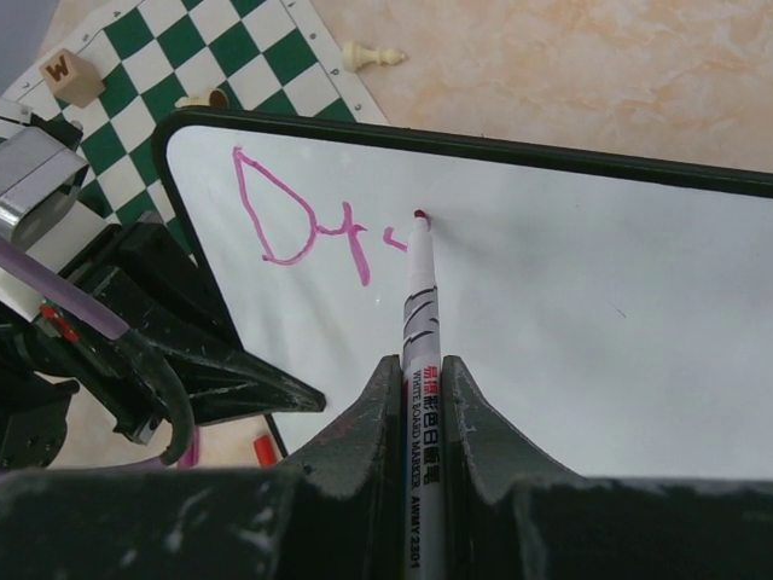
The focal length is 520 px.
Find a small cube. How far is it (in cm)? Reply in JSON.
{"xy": [71, 75], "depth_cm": 43.2}
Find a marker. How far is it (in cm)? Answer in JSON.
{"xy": [422, 290], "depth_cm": 14.8}
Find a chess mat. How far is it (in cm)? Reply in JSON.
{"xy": [231, 48], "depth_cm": 43.9}
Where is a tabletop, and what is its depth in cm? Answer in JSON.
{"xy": [678, 73], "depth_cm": 37.1}
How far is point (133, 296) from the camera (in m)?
0.235
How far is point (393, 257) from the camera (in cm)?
19.1
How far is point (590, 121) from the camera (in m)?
0.382
